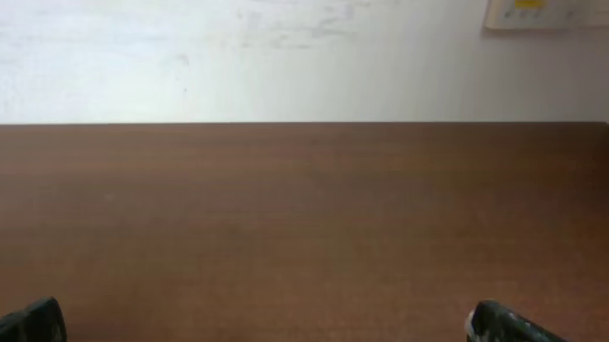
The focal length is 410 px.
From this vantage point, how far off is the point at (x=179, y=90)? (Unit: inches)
22.9 inches
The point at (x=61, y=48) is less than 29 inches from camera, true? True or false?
true
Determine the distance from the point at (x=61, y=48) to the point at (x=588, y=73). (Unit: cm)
75.2 centimeters
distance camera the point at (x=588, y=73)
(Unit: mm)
642 millimeters
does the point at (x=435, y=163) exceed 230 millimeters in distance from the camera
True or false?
true
